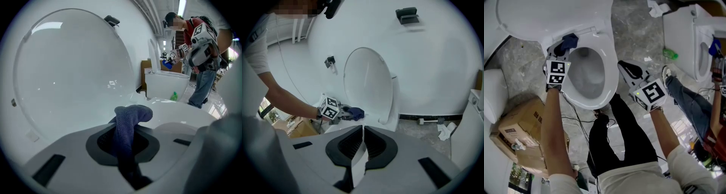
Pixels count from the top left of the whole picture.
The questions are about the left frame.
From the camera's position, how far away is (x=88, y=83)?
4.80 inches

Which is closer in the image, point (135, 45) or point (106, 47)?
point (106, 47)

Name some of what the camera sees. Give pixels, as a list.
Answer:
- dark blue woven cloth [130,117]

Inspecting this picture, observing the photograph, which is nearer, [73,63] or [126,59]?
[73,63]

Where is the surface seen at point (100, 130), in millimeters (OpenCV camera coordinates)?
(-29, 49, 71)

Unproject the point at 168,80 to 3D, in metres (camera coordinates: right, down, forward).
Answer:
(0.634, -0.202, 0.620)

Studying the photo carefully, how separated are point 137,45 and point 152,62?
0.566m

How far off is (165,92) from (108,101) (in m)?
0.883

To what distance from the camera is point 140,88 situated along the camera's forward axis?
1.279m

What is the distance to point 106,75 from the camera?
0.155 meters

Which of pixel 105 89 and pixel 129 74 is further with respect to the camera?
pixel 129 74

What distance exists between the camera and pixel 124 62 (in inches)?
8.05

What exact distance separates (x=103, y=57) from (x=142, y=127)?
0.193 m

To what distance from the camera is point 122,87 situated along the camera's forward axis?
202 mm

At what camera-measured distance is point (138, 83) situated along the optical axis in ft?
3.829

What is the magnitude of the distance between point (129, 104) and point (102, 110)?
10.3 centimetres

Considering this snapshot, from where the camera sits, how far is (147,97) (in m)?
0.967

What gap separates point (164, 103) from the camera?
0.186m
